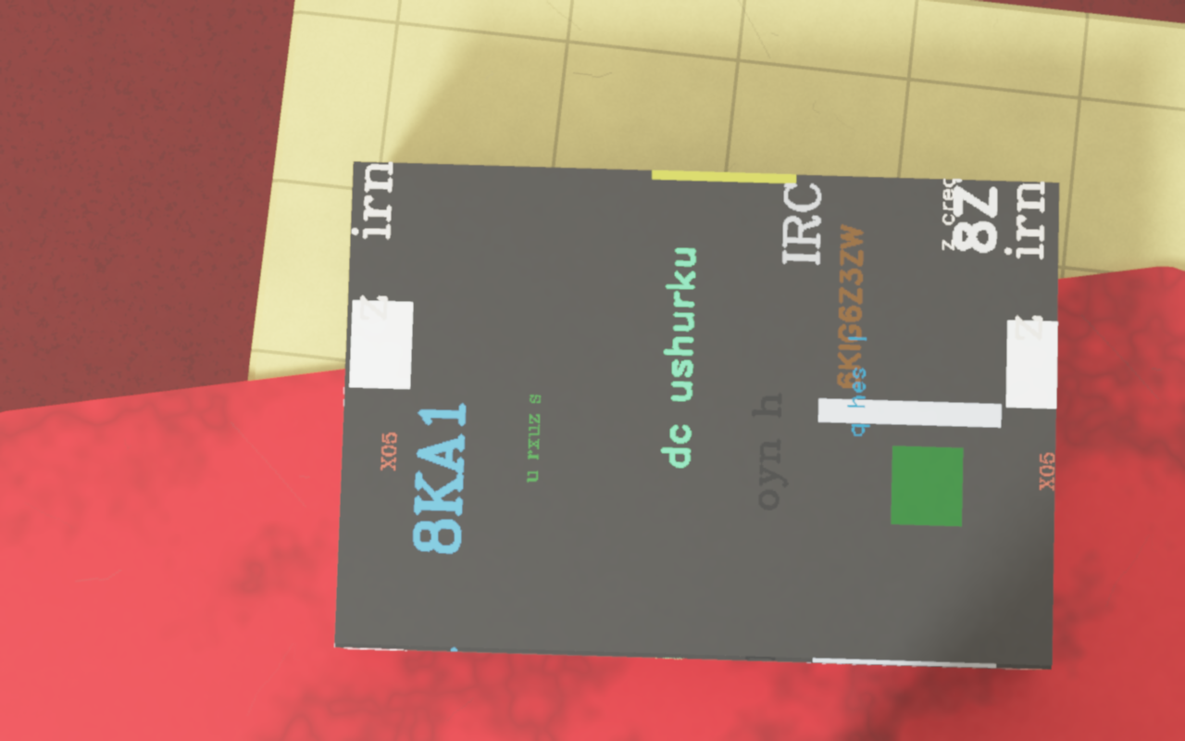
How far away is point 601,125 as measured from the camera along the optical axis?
0.81 meters

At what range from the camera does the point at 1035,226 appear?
77.7cm

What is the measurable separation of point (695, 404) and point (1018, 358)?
0.08 metres

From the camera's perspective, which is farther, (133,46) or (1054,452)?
(133,46)

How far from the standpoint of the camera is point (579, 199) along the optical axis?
77.8cm

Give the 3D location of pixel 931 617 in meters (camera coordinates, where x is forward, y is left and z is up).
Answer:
(0.767, -0.087, -0.063)

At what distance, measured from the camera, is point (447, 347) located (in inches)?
30.46

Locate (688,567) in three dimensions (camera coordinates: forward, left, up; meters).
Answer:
(0.768, -0.025, -0.050)

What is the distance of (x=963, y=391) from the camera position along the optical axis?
77.2cm

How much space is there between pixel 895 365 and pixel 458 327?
0.371 feet

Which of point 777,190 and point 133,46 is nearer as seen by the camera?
point 777,190

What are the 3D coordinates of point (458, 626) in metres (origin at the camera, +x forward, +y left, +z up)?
(0.766, 0.034, -0.065)

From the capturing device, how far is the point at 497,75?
2.678 ft

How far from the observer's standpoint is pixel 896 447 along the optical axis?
771 mm

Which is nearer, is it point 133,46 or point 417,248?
point 417,248

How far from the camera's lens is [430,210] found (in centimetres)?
77.7

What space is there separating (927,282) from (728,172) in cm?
5.9

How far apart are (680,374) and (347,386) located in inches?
3.39

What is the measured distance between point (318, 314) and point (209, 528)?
6.4 cm

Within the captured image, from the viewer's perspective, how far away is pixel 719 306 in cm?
77.5

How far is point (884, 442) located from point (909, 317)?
0.109 feet
